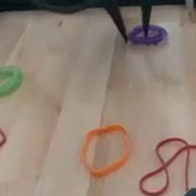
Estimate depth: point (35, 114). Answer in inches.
About 17.7 inches
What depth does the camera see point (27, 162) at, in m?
About 0.389 meters
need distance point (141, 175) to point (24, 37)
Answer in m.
About 0.330 meters
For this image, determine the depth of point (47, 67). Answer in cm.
About 52.8 centimeters
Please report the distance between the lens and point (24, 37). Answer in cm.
About 60.7 centimeters
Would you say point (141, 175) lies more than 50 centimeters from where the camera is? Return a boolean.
False
